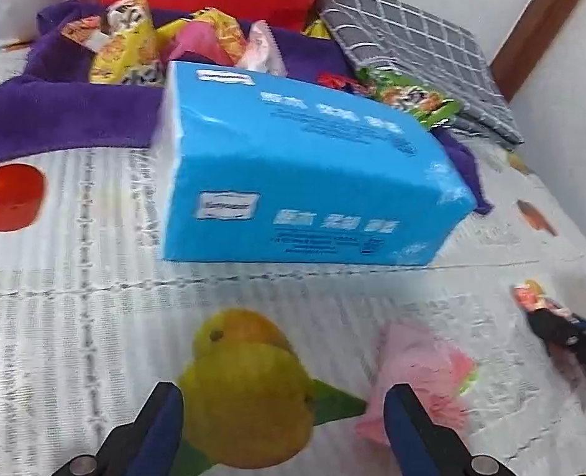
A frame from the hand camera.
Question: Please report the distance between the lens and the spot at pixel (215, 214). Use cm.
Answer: About 14.6cm.

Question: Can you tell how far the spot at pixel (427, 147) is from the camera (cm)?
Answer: About 19.7cm.

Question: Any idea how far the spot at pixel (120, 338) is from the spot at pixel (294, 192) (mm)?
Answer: About 87mm.

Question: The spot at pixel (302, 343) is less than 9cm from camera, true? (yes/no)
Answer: No.

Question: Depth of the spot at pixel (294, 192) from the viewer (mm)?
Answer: About 152mm.

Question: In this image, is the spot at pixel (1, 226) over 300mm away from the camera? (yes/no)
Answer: No.

